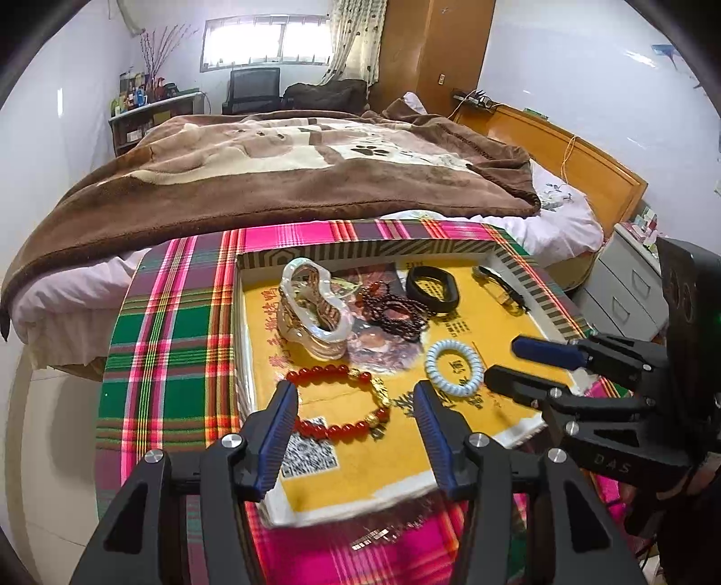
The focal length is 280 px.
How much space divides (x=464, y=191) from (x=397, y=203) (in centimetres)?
33.0

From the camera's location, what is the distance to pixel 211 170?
0.540 metres

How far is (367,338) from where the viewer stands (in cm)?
23.7

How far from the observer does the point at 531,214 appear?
718 mm

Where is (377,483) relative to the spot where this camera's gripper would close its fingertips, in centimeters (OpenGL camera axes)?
(1.4, -7.6, -2.8)

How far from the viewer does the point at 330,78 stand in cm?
173.0

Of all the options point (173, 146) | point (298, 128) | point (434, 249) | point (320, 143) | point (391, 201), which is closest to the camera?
point (434, 249)

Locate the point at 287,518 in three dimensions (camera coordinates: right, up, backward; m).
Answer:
(-0.043, -0.126, -0.133)

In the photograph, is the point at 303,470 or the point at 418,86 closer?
the point at 303,470

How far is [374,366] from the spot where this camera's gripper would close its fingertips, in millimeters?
90

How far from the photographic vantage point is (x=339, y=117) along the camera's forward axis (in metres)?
1.431

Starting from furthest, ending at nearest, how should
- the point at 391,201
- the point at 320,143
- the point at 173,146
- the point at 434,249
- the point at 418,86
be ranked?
the point at 418,86
the point at 320,143
the point at 173,146
the point at 391,201
the point at 434,249

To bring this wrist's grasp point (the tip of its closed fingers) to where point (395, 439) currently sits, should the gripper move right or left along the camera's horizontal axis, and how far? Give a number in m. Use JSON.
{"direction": "right", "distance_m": 0.027}

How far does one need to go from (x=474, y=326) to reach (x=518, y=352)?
0.091 metres

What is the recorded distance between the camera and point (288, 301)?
0.660 feet

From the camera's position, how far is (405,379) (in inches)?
8.47

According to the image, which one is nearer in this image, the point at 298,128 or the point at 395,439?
the point at 395,439

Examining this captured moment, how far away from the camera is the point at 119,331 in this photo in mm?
199

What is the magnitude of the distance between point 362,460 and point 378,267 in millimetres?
205

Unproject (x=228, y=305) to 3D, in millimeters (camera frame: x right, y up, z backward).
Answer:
(-123, 9, -244)

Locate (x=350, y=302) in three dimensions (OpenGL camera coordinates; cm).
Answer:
(-0.6, 1.2, -26.4)

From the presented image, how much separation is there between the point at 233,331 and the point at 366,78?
2652 millimetres

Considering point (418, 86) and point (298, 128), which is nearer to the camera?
point (298, 128)

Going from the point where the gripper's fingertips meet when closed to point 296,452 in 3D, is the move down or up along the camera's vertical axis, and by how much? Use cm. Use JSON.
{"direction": "down", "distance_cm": 5.7}

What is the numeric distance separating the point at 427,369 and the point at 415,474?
8.5cm

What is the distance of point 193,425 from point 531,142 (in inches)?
74.75

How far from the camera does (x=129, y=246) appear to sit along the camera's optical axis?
0.321 metres
